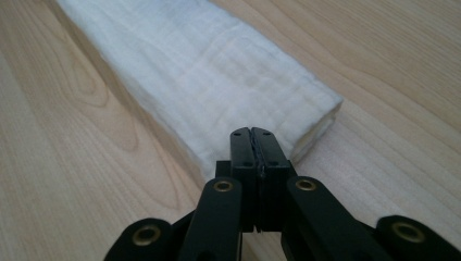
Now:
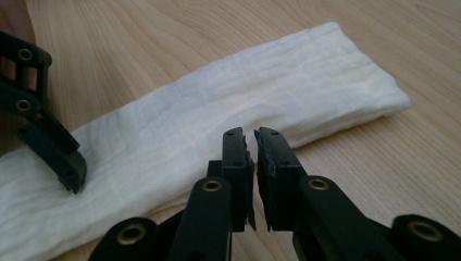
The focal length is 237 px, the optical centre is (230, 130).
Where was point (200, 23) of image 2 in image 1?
out of view
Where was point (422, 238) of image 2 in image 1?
on the gripper
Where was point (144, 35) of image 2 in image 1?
out of view
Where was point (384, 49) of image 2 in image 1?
out of view
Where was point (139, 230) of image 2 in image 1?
on the gripper
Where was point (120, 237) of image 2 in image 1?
on the gripper
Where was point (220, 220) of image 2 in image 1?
on the gripper
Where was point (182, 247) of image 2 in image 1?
on the gripper
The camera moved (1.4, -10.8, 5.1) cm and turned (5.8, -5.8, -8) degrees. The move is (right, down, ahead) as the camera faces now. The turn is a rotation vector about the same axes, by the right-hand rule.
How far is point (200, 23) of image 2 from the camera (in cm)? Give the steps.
Match in image 1: out of view, so can't triangulate
Depth ≈ 20.3 cm
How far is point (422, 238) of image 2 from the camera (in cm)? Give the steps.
Match in image 1: it moves with the camera, so can't triangulate
Depth ≈ 5.2 cm
